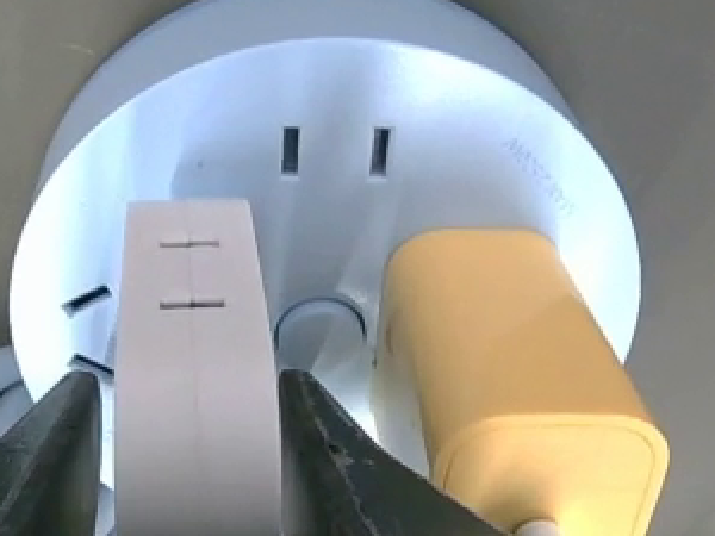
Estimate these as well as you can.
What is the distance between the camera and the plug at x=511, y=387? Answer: 11.5 centimeters
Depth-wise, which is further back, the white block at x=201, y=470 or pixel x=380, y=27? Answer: Pixel x=380, y=27
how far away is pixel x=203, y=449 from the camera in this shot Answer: 9.3 centimeters
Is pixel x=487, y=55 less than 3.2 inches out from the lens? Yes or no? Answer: No
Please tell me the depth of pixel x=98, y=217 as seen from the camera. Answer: 13.5 centimeters
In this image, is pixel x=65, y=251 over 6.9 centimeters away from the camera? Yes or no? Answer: Yes
